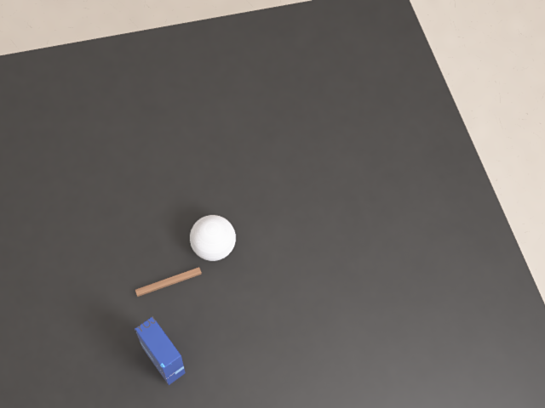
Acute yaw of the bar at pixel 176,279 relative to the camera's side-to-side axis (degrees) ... 22
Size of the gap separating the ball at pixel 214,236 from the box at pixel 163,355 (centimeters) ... 11.3
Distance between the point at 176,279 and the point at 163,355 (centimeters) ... 15.1
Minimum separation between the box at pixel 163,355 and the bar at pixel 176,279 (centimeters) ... 6.1
